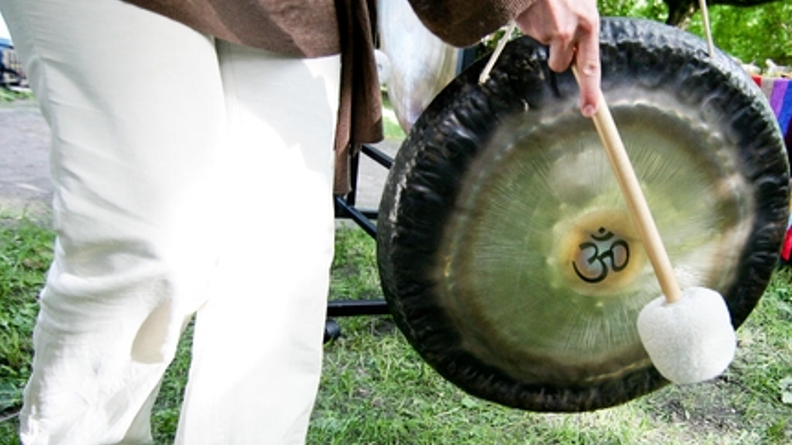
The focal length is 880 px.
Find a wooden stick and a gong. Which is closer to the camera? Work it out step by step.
Wooden stick: at (636, 201), depth ≈ 104.9 cm
Gong: at (565, 221), depth ≈ 120.8 cm
Depths: 104.9 < 120.8
Closer to the camera: wooden stick
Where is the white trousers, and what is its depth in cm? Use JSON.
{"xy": [171, 256], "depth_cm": 100.4}
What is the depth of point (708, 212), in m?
1.266
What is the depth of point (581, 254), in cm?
122.7
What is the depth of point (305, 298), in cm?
110.5
